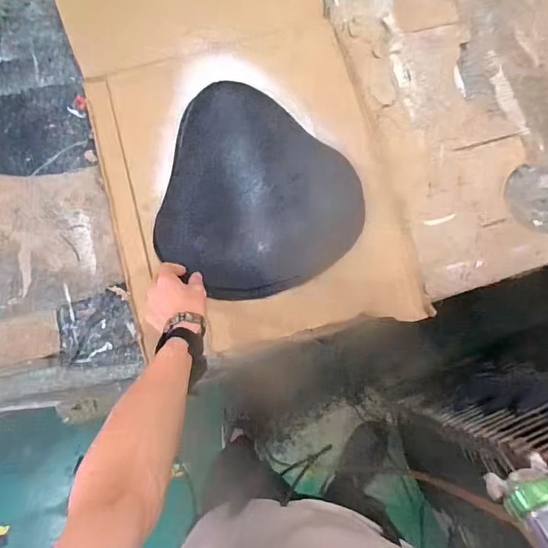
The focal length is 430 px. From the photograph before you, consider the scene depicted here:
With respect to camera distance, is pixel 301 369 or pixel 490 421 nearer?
pixel 490 421

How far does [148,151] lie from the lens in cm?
74.6

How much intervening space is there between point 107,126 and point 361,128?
450mm

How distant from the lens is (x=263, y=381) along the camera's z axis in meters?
1.46

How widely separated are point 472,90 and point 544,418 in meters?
0.58

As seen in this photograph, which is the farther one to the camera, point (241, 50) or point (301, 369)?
point (301, 369)

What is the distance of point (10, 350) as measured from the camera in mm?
708

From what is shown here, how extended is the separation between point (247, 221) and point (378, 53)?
40.6 centimetres

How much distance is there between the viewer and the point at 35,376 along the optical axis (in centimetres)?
72.3

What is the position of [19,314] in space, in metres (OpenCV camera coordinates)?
(-0.427, 0.067, 0.713)

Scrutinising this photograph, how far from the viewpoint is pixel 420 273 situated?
712mm

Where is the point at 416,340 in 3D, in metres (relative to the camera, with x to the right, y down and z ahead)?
(0.472, 0.219, 1.409)

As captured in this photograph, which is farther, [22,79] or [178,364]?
[22,79]

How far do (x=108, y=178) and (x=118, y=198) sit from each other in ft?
0.13

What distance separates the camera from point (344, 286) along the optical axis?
0.72 m

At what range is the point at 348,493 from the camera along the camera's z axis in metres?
1.37

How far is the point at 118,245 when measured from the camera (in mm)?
731

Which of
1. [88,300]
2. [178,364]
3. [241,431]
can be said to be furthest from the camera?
[241,431]

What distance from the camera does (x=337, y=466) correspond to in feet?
4.63

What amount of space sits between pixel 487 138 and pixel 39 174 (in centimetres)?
79.8

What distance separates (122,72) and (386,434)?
125.4cm

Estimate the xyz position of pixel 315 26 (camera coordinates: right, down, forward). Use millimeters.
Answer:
(77, -453, 779)

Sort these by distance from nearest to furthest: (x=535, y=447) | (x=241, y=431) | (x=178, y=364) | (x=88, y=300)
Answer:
(x=178, y=364), (x=535, y=447), (x=88, y=300), (x=241, y=431)
